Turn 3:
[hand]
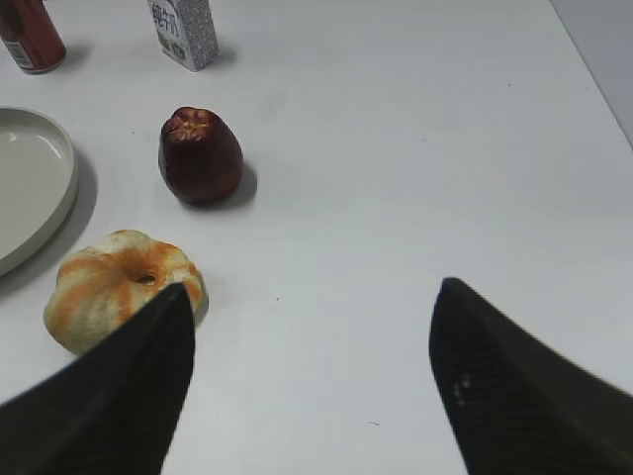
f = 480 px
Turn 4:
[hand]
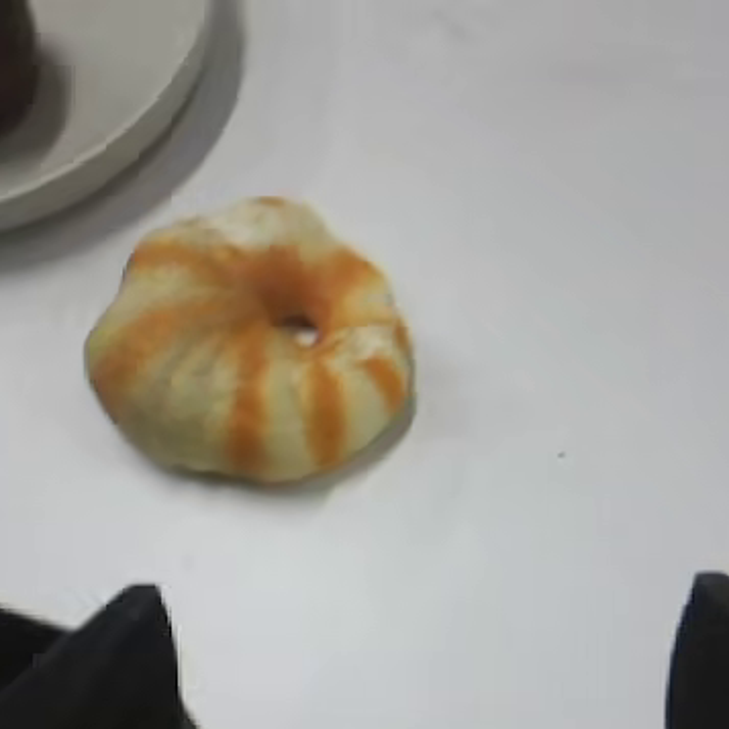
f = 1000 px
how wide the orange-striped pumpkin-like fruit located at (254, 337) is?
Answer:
0.105 metres
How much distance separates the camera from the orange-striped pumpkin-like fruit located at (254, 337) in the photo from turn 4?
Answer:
0.320 metres
